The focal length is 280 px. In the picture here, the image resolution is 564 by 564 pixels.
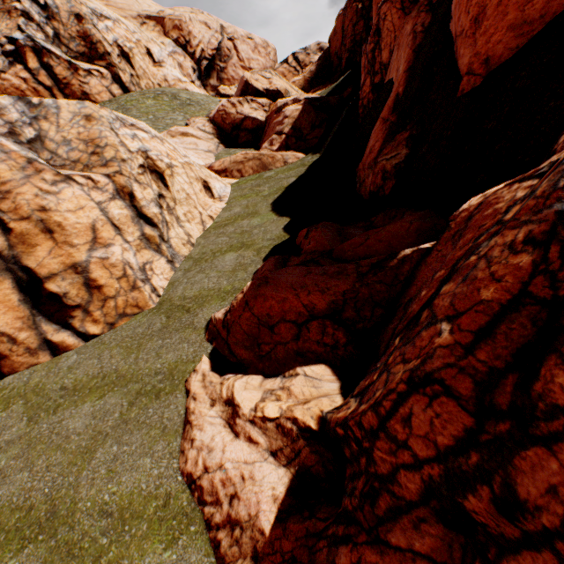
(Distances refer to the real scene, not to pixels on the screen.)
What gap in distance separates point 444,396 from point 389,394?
0.62 meters

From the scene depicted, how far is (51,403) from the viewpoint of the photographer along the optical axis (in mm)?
7820

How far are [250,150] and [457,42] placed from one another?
2248 cm

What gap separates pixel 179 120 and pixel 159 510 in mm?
40520

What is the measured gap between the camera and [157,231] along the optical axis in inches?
457

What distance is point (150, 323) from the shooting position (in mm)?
9562

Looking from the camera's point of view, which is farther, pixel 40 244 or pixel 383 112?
pixel 383 112

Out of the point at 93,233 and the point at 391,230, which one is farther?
the point at 93,233

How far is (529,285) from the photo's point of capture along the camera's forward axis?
256cm

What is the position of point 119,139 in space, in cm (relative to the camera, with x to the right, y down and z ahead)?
(-678, -593, 1176)

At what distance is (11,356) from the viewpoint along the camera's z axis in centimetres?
884

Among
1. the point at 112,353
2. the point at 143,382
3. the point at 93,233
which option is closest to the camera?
the point at 143,382

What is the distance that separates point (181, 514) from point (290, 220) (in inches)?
424

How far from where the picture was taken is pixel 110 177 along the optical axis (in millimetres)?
10727

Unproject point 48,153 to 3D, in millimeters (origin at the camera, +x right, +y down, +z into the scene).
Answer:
(-8892, -4891, 10758)

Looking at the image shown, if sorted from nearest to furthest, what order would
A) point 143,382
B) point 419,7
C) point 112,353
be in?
point 143,382
point 112,353
point 419,7

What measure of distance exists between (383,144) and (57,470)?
13.7 meters

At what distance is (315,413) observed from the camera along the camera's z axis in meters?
5.17

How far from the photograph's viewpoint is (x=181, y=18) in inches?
2234

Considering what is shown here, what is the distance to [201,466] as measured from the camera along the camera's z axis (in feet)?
17.9

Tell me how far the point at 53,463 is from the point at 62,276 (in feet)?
18.5

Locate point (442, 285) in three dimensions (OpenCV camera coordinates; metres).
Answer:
(2.23, 0.06, 3.92)

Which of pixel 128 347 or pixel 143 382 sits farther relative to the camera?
pixel 128 347
